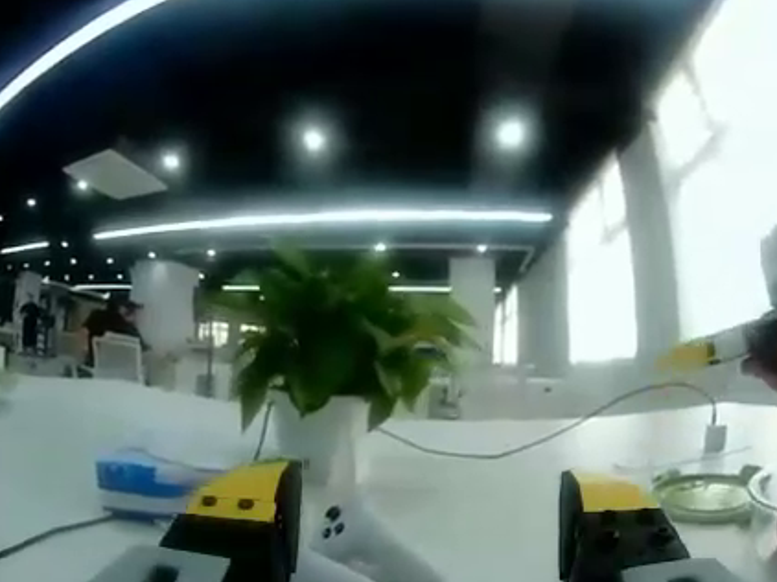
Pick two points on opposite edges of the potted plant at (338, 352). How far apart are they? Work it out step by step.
Actual size ~ 22.5 cm
Edge pixels: (254, 278), (397, 405)
Size in the image = sqrt((397 - 254)**2 + (405 - 278)**2) = 191 px
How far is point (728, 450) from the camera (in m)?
0.517
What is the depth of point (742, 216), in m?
1.443
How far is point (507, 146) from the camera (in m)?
3.356
